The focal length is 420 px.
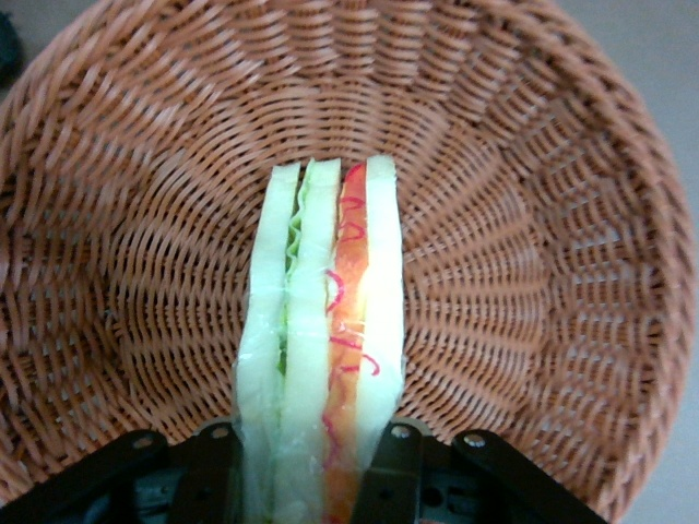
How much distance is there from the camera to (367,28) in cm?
17.7

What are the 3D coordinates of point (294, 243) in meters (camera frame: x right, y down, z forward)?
(-0.020, -0.008, 0.147)

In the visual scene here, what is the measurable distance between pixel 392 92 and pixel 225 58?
7.6 centimetres

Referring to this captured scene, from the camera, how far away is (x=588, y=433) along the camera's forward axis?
192 millimetres

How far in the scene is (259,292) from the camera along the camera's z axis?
0.140m

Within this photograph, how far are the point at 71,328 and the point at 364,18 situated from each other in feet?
0.604

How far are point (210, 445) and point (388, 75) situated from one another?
170mm

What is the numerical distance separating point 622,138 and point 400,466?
151 millimetres

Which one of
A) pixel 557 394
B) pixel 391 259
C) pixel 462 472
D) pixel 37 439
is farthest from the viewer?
pixel 557 394

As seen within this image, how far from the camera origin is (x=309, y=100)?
19.6 centimetres

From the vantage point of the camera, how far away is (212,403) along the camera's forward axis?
0.204m

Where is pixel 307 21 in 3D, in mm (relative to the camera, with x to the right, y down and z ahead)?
(-19, -102, 173)

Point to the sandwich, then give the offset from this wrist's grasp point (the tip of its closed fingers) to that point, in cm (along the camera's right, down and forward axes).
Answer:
(322, 338), offset (0.3, -3.1, -3.5)

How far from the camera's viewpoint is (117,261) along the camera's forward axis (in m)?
0.199

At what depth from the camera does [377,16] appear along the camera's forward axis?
17.4cm

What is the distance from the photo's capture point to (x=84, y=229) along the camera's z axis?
0.186 meters

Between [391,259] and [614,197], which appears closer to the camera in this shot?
[391,259]

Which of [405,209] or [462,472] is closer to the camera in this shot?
[462,472]
